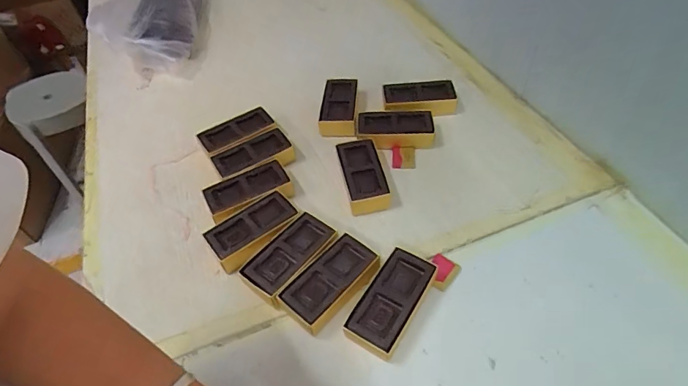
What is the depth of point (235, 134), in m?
0.653
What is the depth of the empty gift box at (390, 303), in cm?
46.3
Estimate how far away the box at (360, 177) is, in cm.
59.1
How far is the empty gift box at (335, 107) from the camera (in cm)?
69.6
